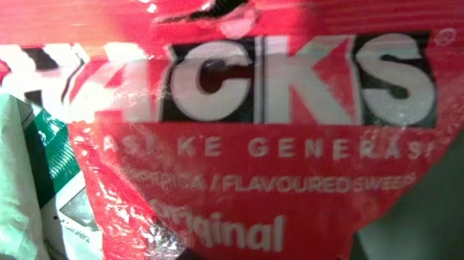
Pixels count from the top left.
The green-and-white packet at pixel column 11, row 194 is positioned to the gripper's left.
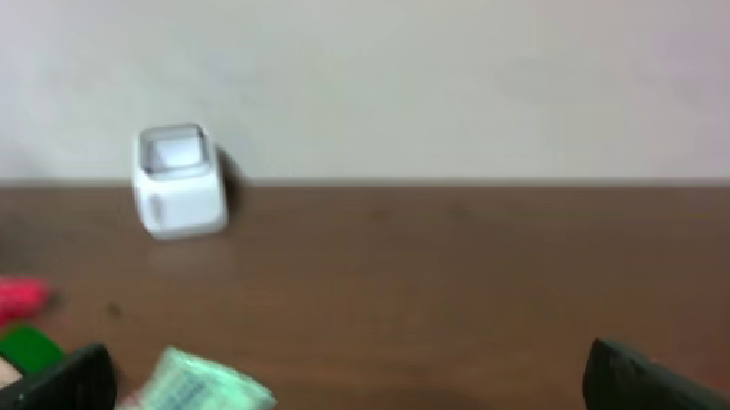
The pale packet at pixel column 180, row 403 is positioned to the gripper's left.
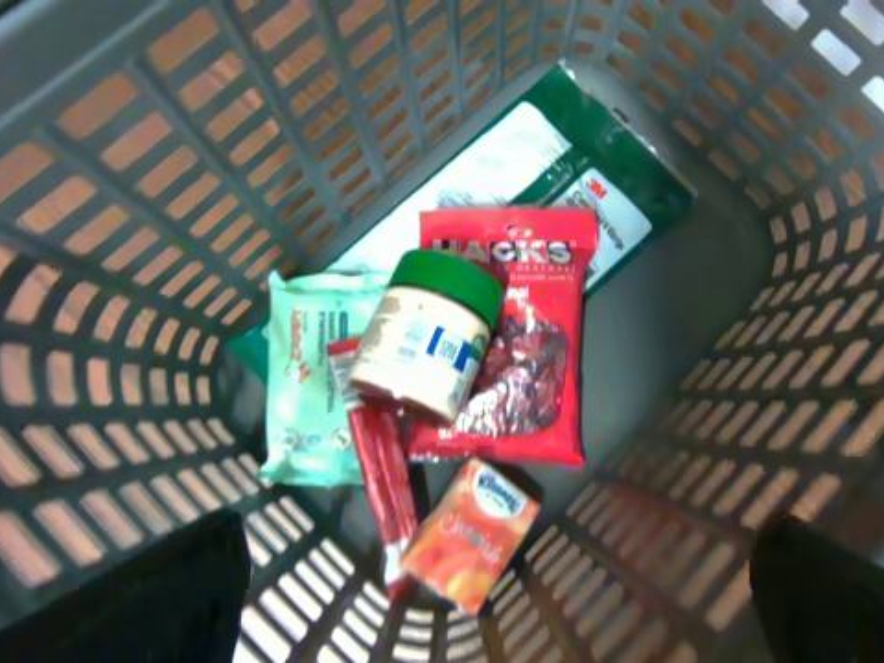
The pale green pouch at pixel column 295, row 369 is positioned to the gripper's left.
